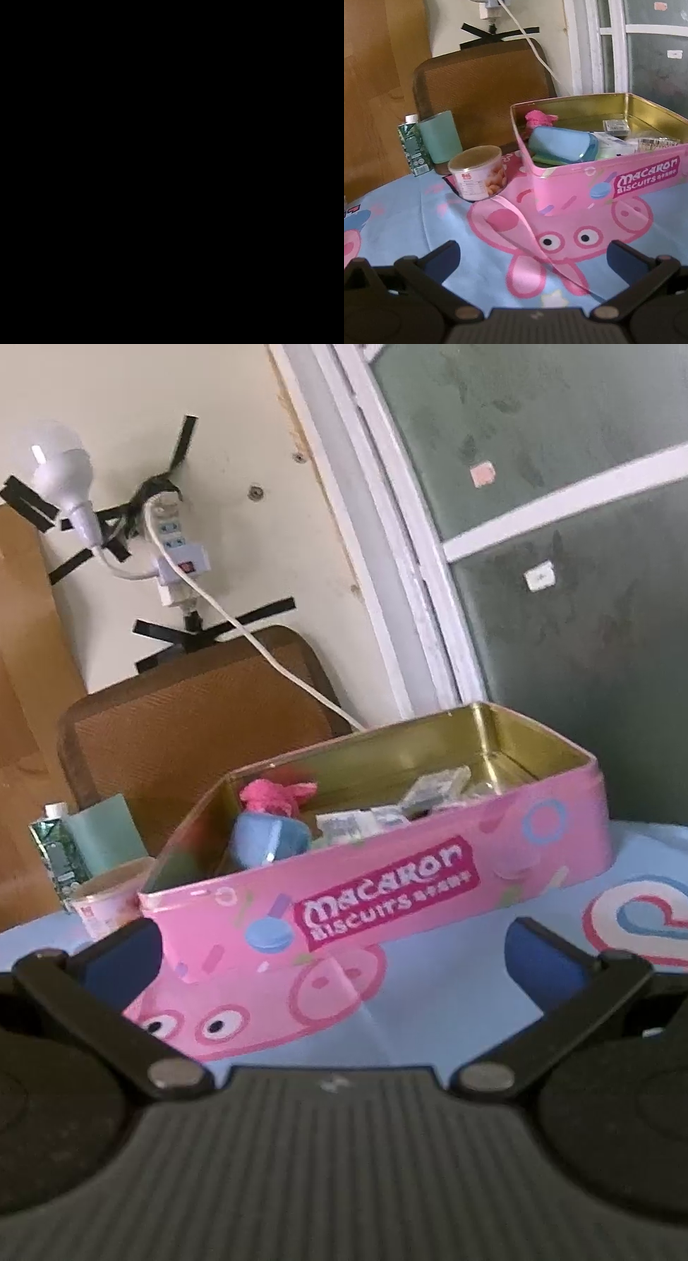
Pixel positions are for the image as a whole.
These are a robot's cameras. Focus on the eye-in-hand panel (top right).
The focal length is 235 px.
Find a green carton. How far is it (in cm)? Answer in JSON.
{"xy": [413, 149], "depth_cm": 45.4}
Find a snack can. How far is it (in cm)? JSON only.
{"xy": [479, 173], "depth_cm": 32.7}
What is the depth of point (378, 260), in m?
0.26
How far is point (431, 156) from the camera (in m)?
0.48
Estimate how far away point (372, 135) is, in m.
0.44
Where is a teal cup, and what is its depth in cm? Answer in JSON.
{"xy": [439, 137], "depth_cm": 46.7}
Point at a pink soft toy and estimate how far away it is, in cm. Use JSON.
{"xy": [540, 119], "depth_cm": 45.6}
